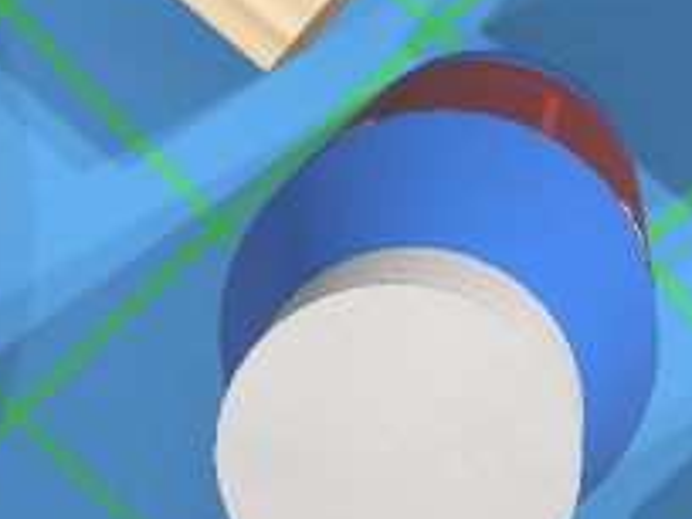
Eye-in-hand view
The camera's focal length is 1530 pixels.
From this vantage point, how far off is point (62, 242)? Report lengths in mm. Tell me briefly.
The z-distance from the camera to point (62, 242) is 243 millimetres.
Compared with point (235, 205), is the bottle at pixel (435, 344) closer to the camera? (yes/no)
Yes
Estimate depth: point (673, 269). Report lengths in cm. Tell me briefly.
The distance between the lens and point (673, 269) is 22.9 centimetres.
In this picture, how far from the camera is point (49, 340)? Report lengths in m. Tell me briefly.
Point (49, 340) has a depth from the camera of 0.247 metres.
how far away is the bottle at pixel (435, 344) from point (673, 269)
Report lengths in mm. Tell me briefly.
Measured point to point, point (673, 269) and the bottle at pixel (435, 344) are 114 millimetres apart.
